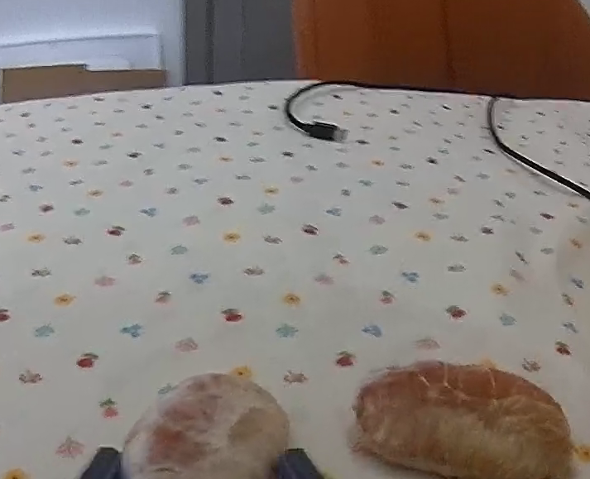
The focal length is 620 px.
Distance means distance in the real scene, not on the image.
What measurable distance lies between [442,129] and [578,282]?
18.6cm

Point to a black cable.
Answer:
(571, 185)

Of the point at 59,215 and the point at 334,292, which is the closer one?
the point at 334,292

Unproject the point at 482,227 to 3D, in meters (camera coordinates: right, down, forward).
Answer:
(0.094, -0.007, 0.301)

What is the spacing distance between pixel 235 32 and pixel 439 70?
1048mm

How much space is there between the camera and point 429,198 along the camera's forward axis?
329mm

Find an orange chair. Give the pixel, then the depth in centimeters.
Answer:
(443, 7), 66.3 centimeters

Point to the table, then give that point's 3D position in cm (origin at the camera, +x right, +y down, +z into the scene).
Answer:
(46, 263), at (-10.5, 0.9, 24.8)

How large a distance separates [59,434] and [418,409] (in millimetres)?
108

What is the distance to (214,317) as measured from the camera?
226mm

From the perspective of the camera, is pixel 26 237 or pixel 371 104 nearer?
pixel 26 237

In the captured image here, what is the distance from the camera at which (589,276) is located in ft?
0.918

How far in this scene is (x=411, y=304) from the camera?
245 mm

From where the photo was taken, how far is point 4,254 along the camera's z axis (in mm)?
252

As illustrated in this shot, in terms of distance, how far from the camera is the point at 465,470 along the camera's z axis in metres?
0.167

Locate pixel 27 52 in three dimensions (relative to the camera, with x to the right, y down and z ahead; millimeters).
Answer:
(-690, -519, 1485)

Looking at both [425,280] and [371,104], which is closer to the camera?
[425,280]

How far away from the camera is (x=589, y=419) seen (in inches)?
7.58

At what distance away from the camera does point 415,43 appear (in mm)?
626
